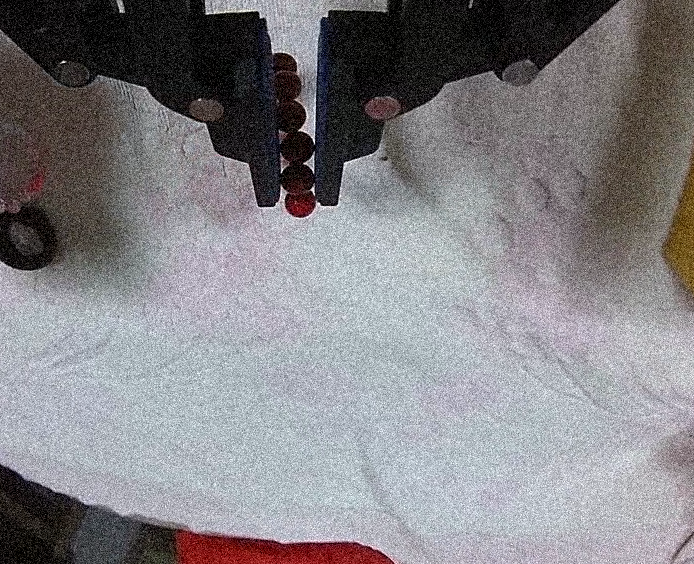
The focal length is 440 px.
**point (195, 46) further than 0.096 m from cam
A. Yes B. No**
B

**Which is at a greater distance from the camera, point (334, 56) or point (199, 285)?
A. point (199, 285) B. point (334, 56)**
A

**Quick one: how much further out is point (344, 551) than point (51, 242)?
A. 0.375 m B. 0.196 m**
A

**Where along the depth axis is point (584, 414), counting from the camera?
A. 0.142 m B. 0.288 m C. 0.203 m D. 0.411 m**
B

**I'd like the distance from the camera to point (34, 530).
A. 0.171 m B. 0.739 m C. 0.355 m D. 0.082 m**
B

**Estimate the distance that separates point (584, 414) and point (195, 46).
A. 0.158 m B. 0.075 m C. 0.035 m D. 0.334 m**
D

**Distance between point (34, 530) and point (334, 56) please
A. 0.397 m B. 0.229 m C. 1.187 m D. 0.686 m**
C

